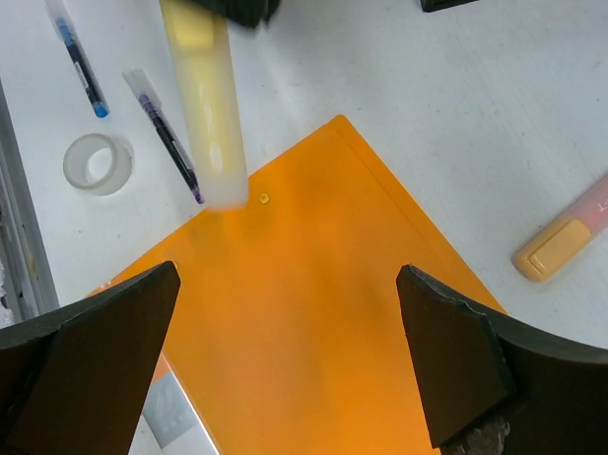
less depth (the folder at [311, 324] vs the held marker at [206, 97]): The held marker
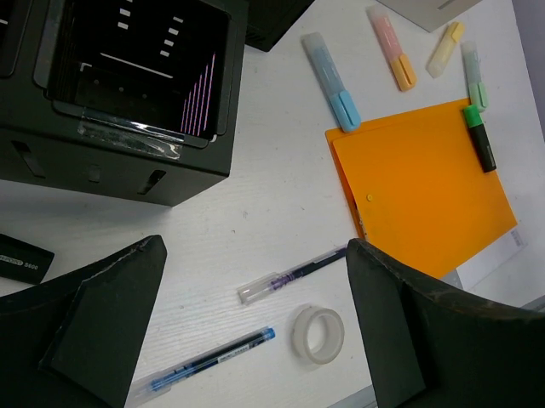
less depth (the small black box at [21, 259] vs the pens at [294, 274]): The small black box
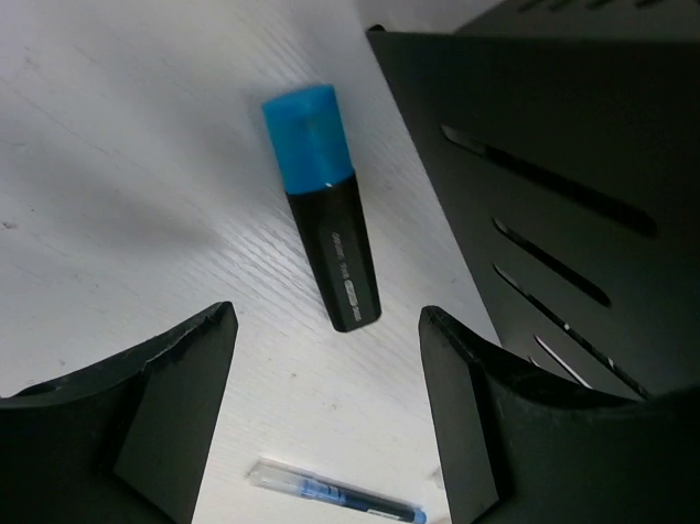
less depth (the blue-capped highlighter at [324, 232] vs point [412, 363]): The blue-capped highlighter at [324, 232]
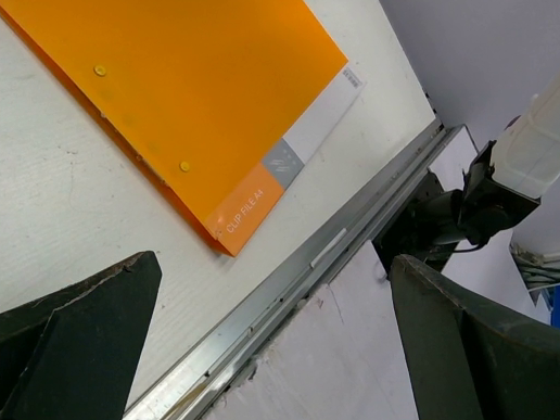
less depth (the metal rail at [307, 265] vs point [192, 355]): Point [192, 355]
